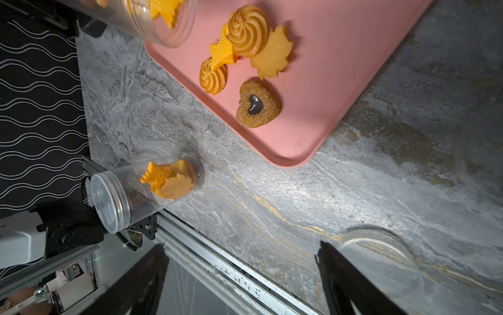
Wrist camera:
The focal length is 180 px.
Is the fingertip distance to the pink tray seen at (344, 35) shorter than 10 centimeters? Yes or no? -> no
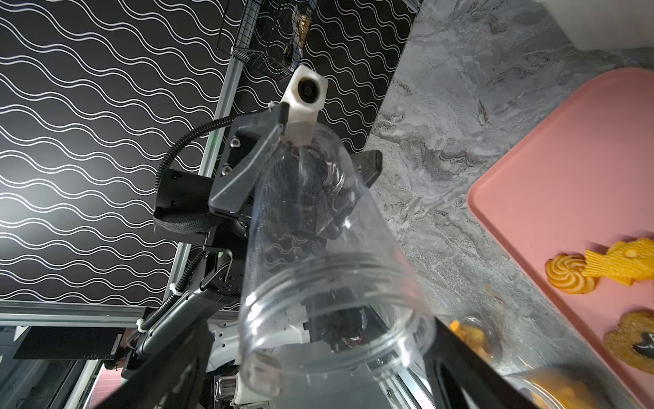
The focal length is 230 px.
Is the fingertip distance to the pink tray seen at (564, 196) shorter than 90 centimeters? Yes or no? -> yes
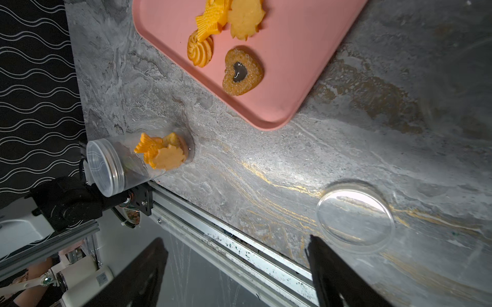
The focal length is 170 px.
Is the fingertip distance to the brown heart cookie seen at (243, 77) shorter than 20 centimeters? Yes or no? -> yes
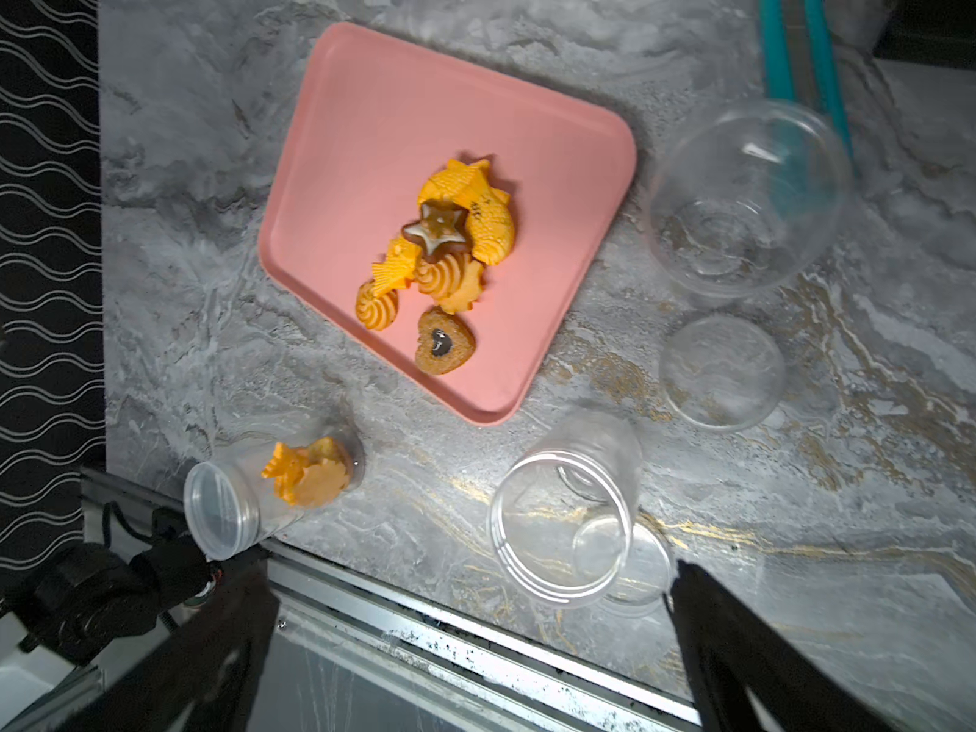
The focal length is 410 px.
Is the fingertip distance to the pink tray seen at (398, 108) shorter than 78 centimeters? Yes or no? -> yes
